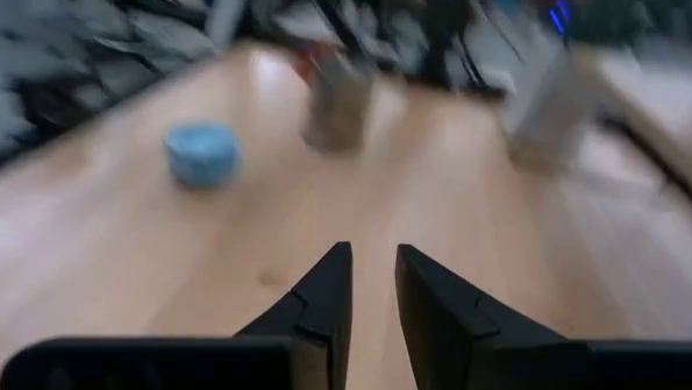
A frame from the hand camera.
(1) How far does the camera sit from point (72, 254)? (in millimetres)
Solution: 247 mm.
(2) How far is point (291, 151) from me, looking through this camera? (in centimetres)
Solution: 40.6 cm or so.
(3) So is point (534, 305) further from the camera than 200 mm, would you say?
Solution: yes
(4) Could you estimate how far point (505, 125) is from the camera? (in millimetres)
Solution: Roughly 570 mm.
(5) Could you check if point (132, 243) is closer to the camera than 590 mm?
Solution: yes
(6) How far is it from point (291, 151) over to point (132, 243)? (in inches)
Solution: Estimated: 7.4 in.
